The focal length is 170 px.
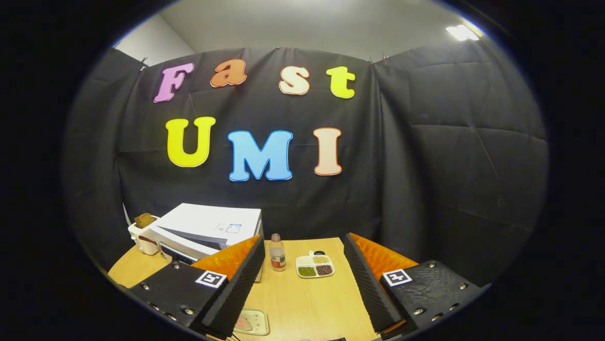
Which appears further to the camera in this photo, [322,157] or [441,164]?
[322,157]

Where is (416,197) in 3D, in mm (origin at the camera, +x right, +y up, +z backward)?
(561, -153, -654)

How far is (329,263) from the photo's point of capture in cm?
58.6

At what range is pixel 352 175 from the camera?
91.2cm

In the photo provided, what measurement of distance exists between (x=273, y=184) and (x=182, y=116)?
0.720m

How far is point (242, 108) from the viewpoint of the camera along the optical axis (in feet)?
2.585

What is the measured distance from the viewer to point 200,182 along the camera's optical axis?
78.4 centimetres

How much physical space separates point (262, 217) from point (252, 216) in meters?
0.278

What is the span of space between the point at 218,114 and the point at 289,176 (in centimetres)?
55.6

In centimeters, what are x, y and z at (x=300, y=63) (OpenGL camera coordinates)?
(-1.3, 75.6, -81.1)

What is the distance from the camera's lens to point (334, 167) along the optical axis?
35.45 inches

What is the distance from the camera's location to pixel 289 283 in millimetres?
474

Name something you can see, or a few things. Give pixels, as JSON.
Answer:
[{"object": "tabletop", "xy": [308, 303]}]

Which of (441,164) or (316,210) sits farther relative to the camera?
(316,210)

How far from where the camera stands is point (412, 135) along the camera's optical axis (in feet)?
2.178

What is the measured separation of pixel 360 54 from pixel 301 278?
5.114 feet

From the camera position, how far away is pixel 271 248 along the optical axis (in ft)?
1.727

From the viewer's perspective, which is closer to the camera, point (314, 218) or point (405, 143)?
point (405, 143)
